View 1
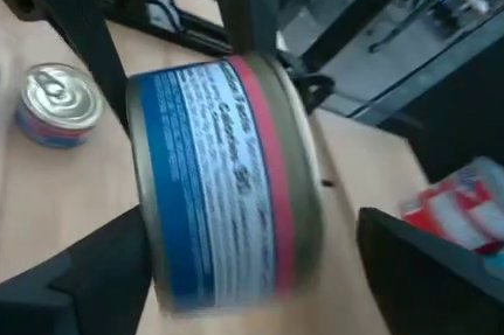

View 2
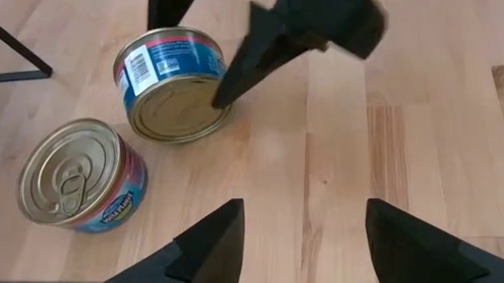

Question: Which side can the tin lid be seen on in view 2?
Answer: Left.

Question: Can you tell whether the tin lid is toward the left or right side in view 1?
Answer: Left.

